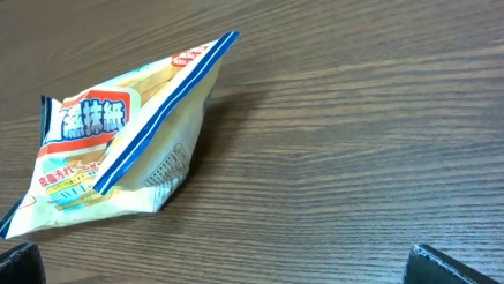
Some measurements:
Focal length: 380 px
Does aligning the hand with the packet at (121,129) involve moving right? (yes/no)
no
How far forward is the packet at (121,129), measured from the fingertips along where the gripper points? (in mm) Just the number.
150
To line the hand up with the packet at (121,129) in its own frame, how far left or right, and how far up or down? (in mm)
left by 66, down by 33
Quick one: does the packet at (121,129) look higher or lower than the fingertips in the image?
higher
